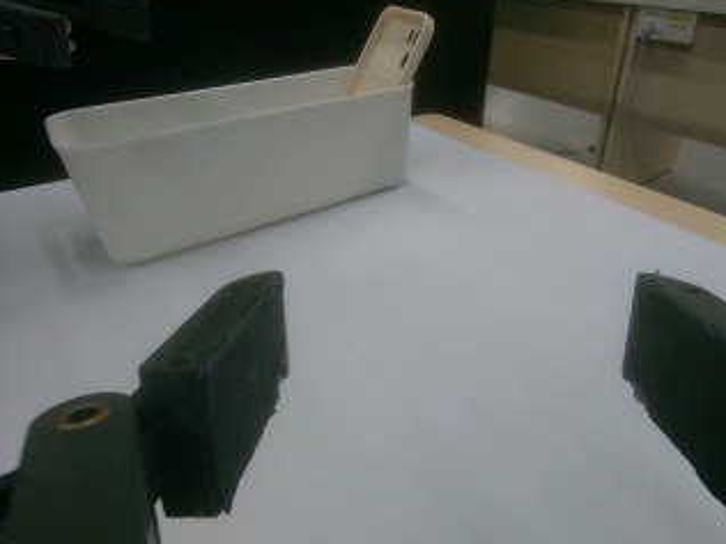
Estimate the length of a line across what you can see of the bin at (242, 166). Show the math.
Physical span ≈ 25.8 cm
Edges: (82, 195), (412, 89)
Apparent span = √((412 - 82)² + (195 - 89)²) = 347 px
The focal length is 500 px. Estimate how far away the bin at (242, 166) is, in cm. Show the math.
Depth = focal length · physical span / apparent span = 500 · 25.8 / 347 = 37.2 cm
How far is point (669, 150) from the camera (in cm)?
207.8
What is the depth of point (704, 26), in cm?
141.0
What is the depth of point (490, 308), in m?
0.32
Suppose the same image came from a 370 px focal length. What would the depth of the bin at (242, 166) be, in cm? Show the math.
Depth = focal length · physical span / apparent span = 370 · 25.8 / 347 = 27.5 cm
